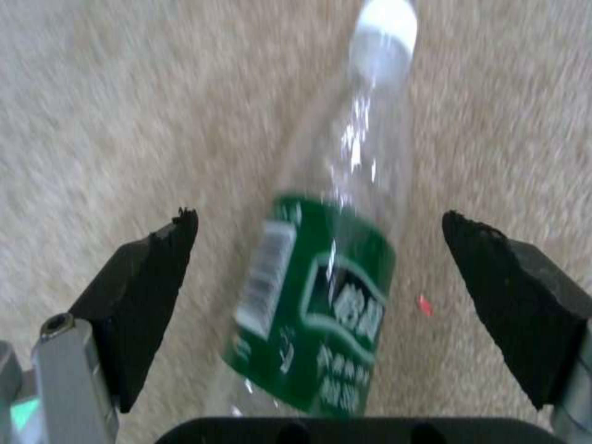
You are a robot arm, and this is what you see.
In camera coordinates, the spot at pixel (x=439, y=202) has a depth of 16 cm.
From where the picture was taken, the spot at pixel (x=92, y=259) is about 17 cm away.
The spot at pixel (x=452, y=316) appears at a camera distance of 15 cm.
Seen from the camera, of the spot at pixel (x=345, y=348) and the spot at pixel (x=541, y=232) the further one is the spot at pixel (x=541, y=232).
